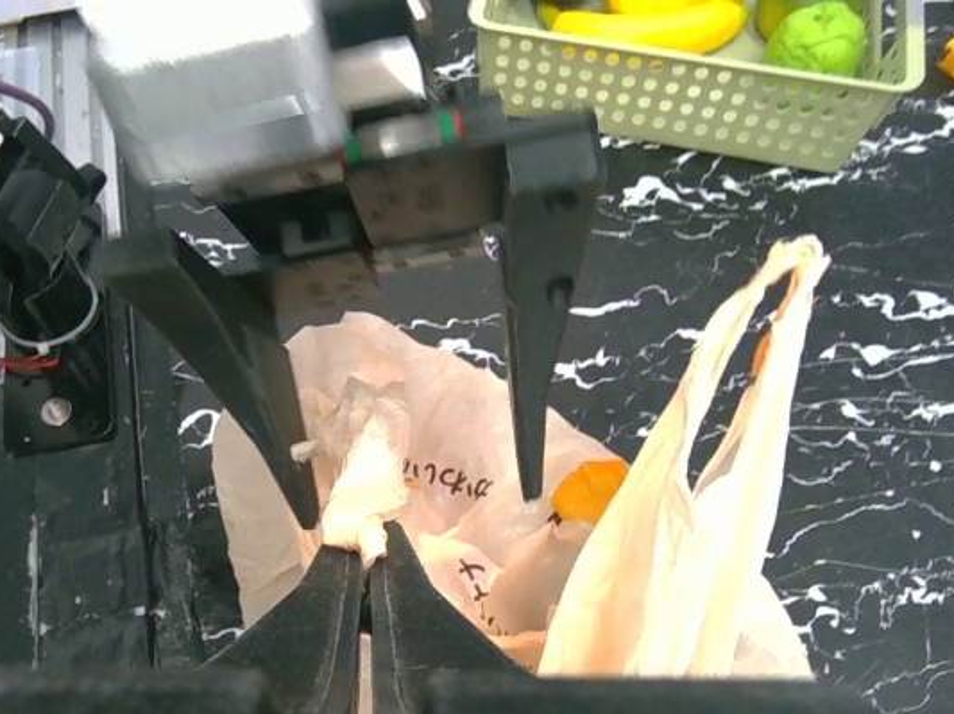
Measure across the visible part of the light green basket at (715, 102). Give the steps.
Real size ≈ 28.1 cm
Edge pixels: (482, 85), (917, 85)
Size in pixels = 917 - 482 = 435 px
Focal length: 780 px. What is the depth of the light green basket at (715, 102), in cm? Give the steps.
Depth = focal length × real size / size in pixels = 780 × 28.1 / 435 = 50.4 cm
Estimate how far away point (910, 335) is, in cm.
50.3
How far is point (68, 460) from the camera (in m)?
0.487
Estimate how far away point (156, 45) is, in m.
0.128
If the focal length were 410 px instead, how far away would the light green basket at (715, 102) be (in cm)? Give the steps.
Depth = focal length × real size / size in pixels = 410 × 28.1 / 435 = 26.5 cm
